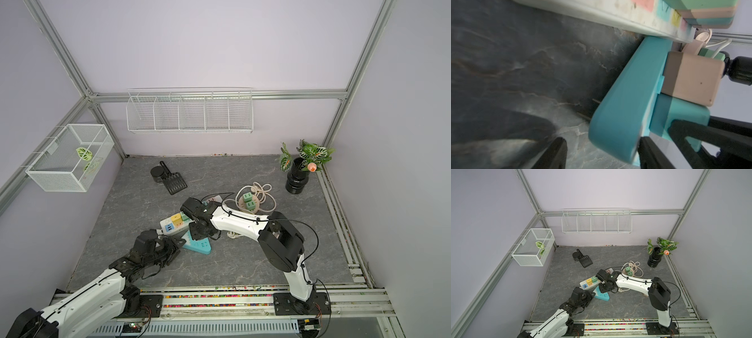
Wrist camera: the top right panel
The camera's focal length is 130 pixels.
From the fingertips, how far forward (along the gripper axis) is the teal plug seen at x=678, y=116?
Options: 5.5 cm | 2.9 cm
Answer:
2.9 cm
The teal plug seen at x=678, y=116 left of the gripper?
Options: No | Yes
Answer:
No
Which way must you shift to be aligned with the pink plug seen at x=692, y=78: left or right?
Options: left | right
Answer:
right
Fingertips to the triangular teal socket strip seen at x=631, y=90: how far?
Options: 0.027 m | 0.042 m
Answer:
0.042 m
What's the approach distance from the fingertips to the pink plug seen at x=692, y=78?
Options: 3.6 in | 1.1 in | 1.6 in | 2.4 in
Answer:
1.6 in
